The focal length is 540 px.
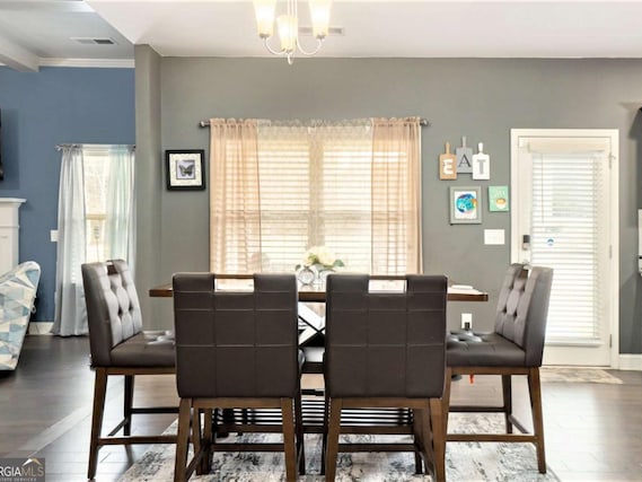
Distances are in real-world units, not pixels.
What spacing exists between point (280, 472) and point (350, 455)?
15.6 inches

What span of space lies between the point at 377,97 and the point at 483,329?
2.20 meters

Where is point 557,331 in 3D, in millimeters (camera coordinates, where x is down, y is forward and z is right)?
(782, 4651, 2052)

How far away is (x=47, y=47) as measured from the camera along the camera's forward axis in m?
5.57

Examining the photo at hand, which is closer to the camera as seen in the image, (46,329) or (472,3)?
(472,3)

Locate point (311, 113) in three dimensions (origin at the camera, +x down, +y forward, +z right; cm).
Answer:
(-110, 470, -8)

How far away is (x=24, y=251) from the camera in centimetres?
606

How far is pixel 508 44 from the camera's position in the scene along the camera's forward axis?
430 centimetres

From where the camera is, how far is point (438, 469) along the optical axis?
223 centimetres

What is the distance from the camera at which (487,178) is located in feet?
15.2

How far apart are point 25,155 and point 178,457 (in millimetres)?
5027

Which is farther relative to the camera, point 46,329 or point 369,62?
point 46,329

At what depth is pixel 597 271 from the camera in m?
4.61

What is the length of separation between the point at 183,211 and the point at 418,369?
10.2 feet

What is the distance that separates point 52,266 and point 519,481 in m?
5.36

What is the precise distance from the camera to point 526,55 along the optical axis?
15.0 ft

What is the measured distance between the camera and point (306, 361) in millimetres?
2670

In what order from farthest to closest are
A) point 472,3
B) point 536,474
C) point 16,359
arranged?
1. point 16,359
2. point 472,3
3. point 536,474

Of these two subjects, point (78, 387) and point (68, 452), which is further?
point (78, 387)

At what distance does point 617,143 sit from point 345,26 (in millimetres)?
2536

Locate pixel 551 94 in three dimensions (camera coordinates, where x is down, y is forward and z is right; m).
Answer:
(-1.26, 4.62, 1.98)

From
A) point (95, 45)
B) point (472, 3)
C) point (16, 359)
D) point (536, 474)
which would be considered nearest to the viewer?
point (536, 474)

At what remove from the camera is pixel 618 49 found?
438 cm
